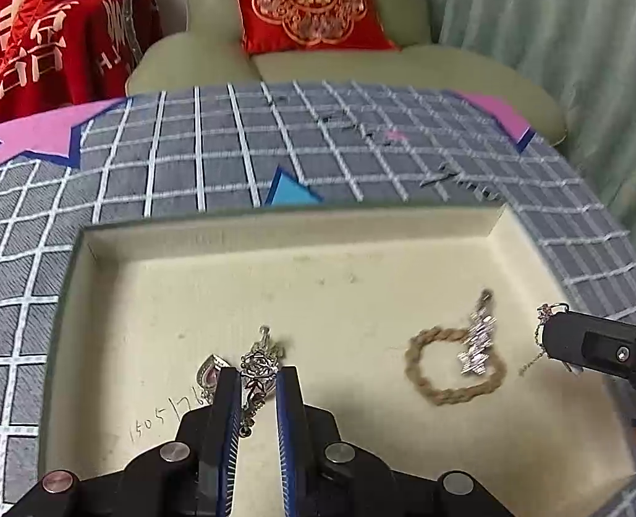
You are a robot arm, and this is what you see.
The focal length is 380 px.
**How far is the red cushion at 305,0 from where the picture was taken? A rough figure will do. Answer in a sentence.**
That's 81 cm.

**If I'm looking through this camera, how far away is the cream tray at 379,242? A rough figure will do. Answer in a sentence.**
I'd estimate 25 cm.

**What's farther from the viewpoint: the silver brooch at 478,341 or the spot at pixel 173,504? Tell me briefly.**
The silver brooch at 478,341, by depth.

**Which is closer: the spot at pixel 73,52, the silver filigree earring at 259,368? Tell me briefly.**
The silver filigree earring at 259,368, it seems.

**The spot at pixel 104,241 and the spot at pixel 108,396: which is further from the camera? Answer in a sentence.**
It would be the spot at pixel 104,241.

**Say the depth of the spot at pixel 507,473. A rough figure will do. Tell me briefly.**
About 16 cm.

